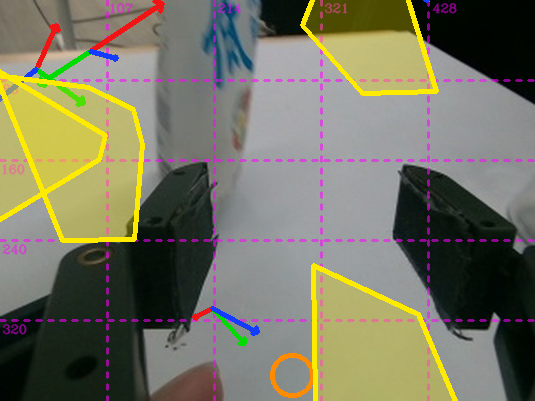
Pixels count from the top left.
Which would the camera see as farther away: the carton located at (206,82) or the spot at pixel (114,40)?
the spot at pixel (114,40)
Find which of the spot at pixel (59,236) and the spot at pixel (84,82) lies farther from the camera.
the spot at pixel (84,82)
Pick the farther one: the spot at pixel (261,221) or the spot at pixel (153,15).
the spot at pixel (153,15)
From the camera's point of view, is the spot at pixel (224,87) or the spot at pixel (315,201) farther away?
the spot at pixel (315,201)
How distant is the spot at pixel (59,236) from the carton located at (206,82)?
around 11.8 centimeters
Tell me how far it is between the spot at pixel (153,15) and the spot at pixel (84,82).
around 197.3 centimeters
